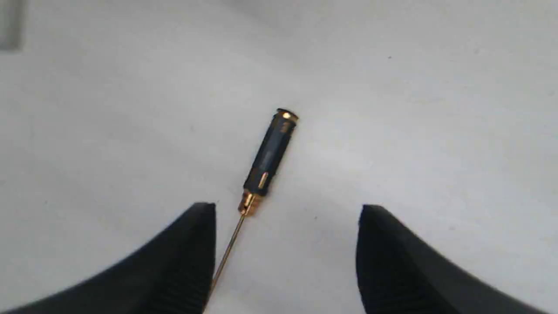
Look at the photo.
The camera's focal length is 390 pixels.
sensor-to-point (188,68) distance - 317 mm
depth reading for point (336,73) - 300 mm
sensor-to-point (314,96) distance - 301 mm
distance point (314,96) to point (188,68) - 105 mm
